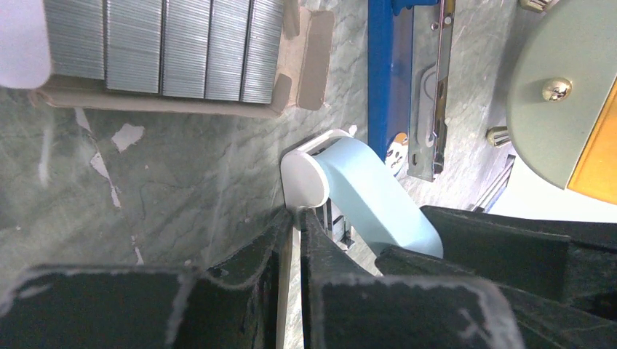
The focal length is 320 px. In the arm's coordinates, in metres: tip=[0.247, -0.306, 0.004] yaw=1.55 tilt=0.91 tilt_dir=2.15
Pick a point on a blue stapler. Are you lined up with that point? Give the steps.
Blue stapler: pixel (409, 23)
Spot straight below the gripper: (294, 213)
Offset right in the picture ≈ 0.065 m
Offset up in the picture ≈ 0.083 m
Picture right, in the arm's axes = (cos(yaw), sin(yaw)) = (cos(1.55), sin(1.55)) = (0.021, 1.000)
Picture up, in the arm's axes = (-sin(yaw), cos(yaw)) = (-1.000, 0.021)
Move = offset right * picture right + offset up * picture up = 0.065 * (0.021, 1.000) + 0.083 * (-1.000, 0.021) = (-0.082, 0.067) m
New position = tip + move = (0.247, -0.306) + (-0.082, 0.067) = (0.165, -0.239) m
Length of the move = sqrt((-0.082)^2 + 0.067^2) = 0.106 m
Lined up (within 0.02 m)? 0.106 >= 0.02, so no
